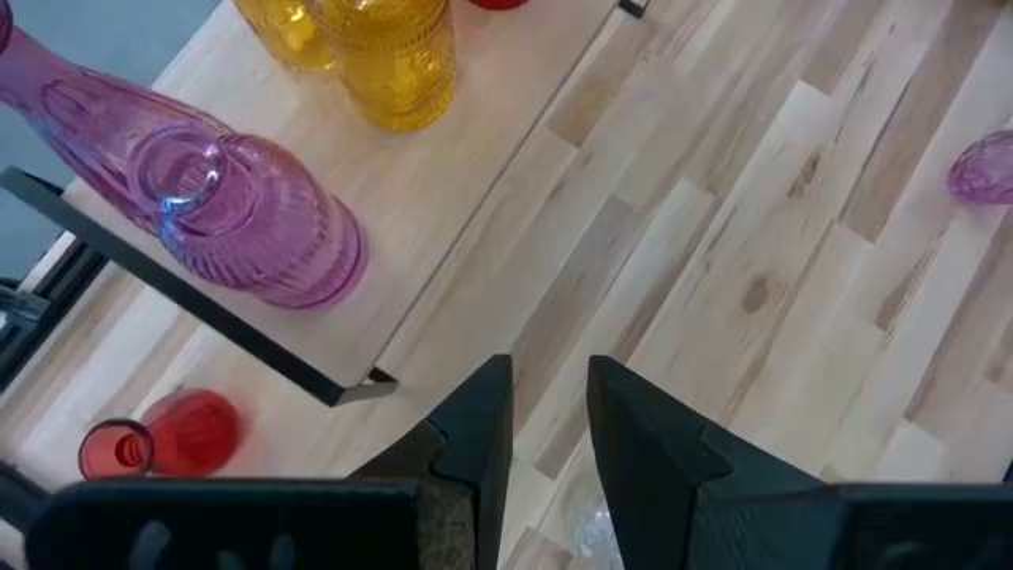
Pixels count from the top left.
Prompt: To land on the small vase at <258, 230>, should the red vase at <181, 444> move up or down on screen?
Response: Up.

Prompt: right or left: to end up in the horizontal centre of the frame, which way does the red vase at <181, 444> move?
Response: Right.

Prompt: Can you confirm whether the small vase at <258, 230> is narrower than 0.14 m? True or false?
Response: True.

